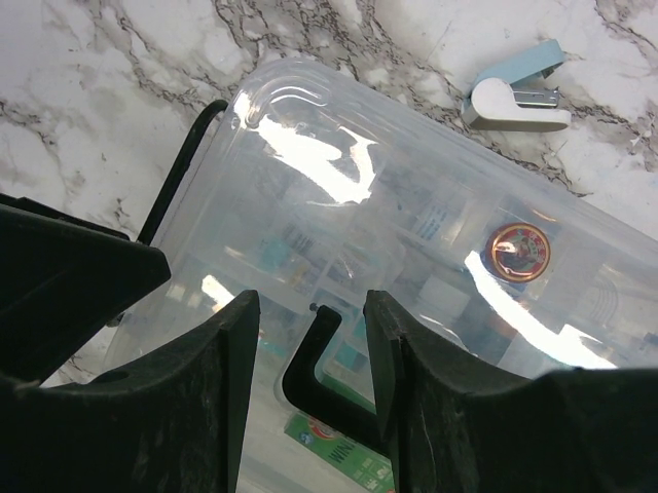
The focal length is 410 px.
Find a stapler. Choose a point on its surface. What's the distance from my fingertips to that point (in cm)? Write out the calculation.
Where the fingertips would meet: pixel (312, 298), depth ≈ 14.9 cm
Stapler: pixel (499, 103), depth ≈ 24.6 cm
Ahead = object depth - fingertip depth = 24.6 - 14.9 = 9.7 cm
Right of the fingertips ≈ 11.0 cm
Down from the fingertips ≈ -10.7 cm
Distance = sqrt(ahead^2 + right^2 + down^2) = sqrt(9.7^2 + 11.0^2 + (-10.7)^2) = 18.2 cm
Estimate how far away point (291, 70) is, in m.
0.149
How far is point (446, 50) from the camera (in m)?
0.272
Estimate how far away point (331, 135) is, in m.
0.150
